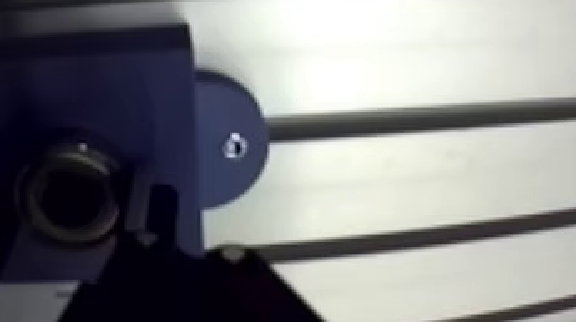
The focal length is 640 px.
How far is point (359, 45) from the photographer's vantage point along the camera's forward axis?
7.89 inches

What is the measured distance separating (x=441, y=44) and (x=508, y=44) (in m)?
0.026

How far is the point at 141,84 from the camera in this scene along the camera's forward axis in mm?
167

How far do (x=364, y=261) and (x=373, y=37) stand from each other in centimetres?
8.8

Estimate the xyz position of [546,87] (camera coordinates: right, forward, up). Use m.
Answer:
(0.096, 0.221, 0.026)

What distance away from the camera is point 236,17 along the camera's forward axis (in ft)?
0.620

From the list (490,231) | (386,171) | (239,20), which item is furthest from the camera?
(490,231)

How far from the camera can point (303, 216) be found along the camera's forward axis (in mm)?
227

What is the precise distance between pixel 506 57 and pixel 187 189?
0.386 feet

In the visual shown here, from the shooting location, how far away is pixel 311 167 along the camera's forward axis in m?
0.218

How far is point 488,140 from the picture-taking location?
0.744ft

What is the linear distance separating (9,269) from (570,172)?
0.212 m

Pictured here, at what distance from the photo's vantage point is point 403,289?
25.3 centimetres

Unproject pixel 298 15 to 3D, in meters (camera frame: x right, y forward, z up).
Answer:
(0.004, 0.192, 0.044)

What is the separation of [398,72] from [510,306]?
5.11 inches

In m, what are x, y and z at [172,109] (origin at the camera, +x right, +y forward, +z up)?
(-0.031, 0.172, 0.014)

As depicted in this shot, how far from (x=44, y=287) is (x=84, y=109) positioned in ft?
0.294

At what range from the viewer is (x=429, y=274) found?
0.252 metres

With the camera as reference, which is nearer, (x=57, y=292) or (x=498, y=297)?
(x=57, y=292)

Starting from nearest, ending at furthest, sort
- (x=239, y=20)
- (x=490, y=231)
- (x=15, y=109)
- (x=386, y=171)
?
(x=15, y=109) < (x=239, y=20) < (x=386, y=171) < (x=490, y=231)

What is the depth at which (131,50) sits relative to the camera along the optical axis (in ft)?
0.538

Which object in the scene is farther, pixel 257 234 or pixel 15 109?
pixel 257 234

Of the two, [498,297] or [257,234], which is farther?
[498,297]
